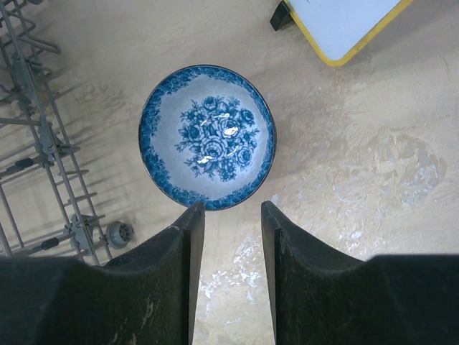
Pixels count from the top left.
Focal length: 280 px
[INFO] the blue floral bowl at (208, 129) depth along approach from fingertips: 126 mm.
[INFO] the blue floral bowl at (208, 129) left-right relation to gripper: Left.
